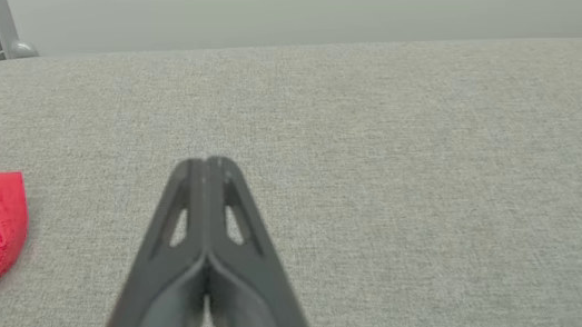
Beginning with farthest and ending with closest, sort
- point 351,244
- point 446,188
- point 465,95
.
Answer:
point 465,95 > point 446,188 > point 351,244

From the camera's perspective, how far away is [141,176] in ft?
1.039

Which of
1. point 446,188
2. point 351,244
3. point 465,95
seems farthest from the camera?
point 465,95

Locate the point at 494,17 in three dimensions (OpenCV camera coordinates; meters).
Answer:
(0.238, -0.175, 0.692)

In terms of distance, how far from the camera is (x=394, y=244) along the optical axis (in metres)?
0.288

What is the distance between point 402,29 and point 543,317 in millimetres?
497

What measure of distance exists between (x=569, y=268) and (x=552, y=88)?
168 millimetres

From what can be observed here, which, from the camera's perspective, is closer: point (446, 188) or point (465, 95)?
point (446, 188)

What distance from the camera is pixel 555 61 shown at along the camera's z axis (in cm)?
44.5

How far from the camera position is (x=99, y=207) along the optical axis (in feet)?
0.975

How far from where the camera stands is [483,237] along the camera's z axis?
29.3cm

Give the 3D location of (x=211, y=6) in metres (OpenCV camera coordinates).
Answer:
(-0.098, -0.199, 0.669)

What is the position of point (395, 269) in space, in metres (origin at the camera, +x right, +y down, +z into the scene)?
(0.049, 0.050, 0.276)

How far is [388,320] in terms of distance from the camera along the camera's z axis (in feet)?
0.838

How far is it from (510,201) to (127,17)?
1.737 feet

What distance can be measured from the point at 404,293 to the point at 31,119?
0.888 ft

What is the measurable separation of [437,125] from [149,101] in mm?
194

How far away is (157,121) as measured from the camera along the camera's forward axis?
360 mm

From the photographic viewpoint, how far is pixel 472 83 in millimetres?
407

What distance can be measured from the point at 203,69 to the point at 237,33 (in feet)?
0.925

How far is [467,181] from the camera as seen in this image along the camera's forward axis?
1.063ft

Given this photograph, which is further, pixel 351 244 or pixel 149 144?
pixel 149 144
